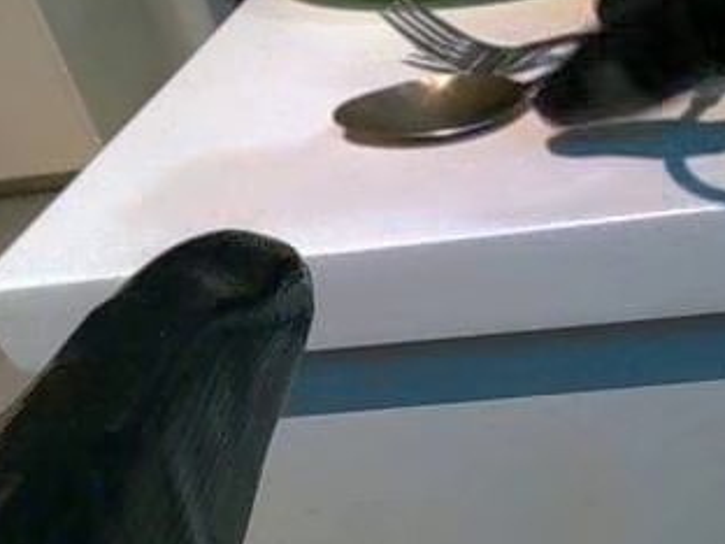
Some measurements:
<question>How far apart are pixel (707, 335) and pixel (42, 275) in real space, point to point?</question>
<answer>199 millimetres</answer>
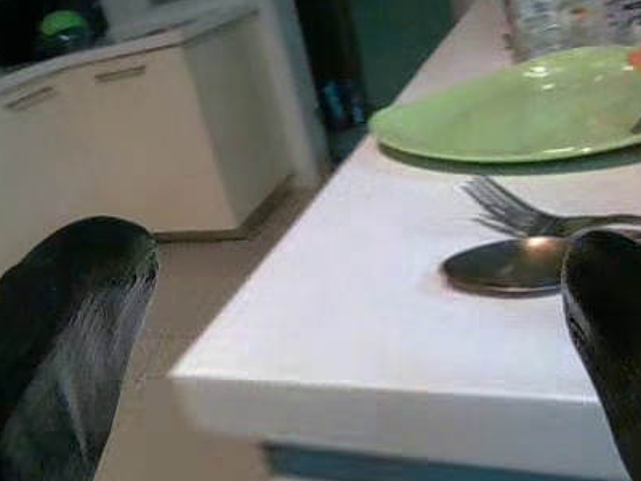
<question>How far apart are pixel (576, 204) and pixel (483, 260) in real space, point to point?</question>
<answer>73 millimetres</answer>
